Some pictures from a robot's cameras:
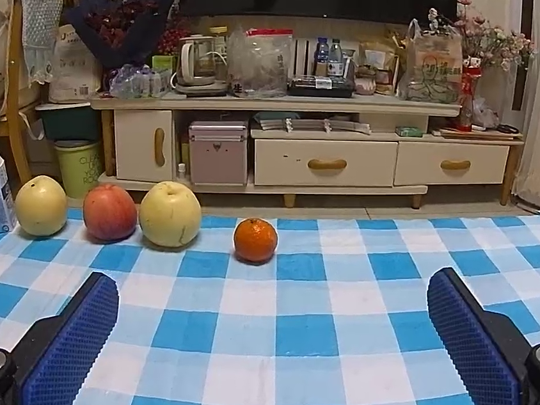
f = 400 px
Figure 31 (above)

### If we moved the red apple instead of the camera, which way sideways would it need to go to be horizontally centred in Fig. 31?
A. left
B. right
B

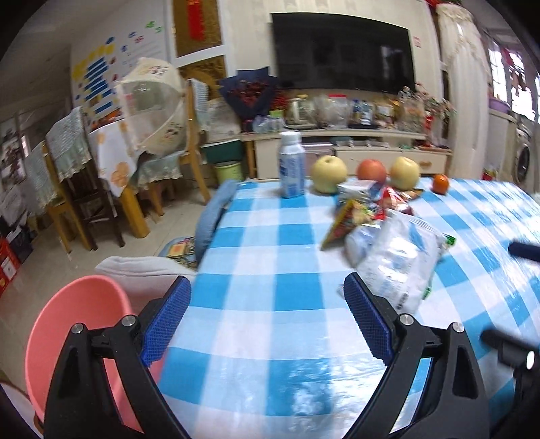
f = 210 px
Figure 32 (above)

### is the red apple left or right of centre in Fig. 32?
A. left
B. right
B

